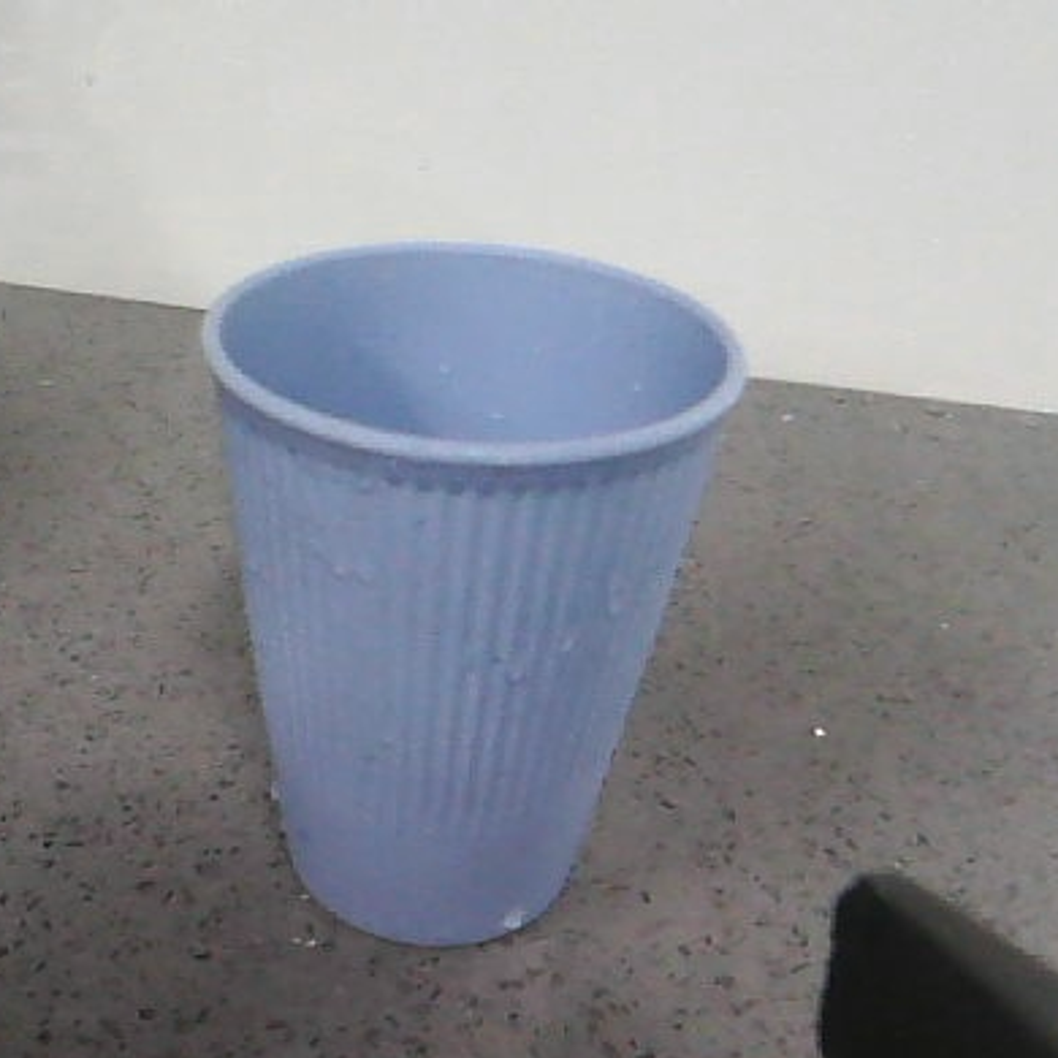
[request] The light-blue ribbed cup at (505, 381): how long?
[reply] 116 mm
